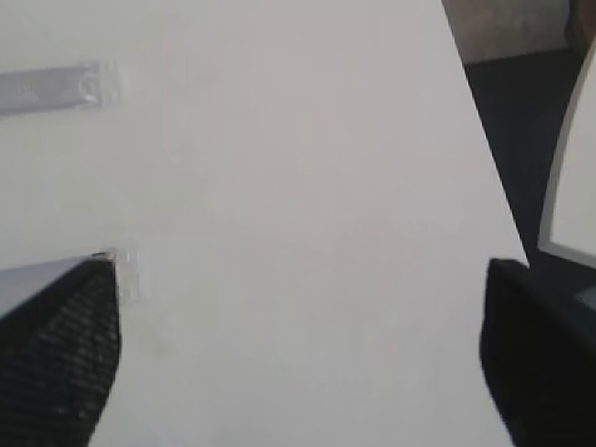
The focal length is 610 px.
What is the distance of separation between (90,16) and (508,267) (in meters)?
0.451

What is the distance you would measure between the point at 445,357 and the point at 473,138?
0.172 m

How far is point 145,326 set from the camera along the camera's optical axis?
40.9 centimetres

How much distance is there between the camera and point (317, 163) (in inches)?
18.08

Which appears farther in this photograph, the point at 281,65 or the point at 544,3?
the point at 544,3

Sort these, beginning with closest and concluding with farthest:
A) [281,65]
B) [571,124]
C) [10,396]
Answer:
[10,396], [281,65], [571,124]

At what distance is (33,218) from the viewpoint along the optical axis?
0.423 m

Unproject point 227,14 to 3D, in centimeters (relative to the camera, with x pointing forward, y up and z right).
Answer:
(49.2, 17.2, -5.8)

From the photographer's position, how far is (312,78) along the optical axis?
48.1 cm

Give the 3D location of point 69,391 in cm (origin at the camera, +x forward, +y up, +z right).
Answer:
(10.2, -2.7, -3.7)

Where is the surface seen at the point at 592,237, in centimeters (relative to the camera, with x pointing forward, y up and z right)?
(52.8, -1.1, 25.2)

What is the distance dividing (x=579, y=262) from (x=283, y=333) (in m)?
0.285

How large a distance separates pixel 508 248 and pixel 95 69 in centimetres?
33.9

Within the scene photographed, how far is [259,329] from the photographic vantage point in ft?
1.366

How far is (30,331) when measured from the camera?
0.091 m

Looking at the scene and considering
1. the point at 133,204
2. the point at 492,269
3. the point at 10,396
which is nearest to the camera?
the point at 10,396

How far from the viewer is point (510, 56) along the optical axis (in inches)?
56.15

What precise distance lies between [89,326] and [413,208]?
37.0cm

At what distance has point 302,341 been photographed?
1.367 feet

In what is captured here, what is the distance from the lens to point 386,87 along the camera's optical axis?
1.596 ft

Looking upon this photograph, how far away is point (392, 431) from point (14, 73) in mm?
370

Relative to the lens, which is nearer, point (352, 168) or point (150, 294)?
point (150, 294)

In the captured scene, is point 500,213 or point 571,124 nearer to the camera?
point 500,213
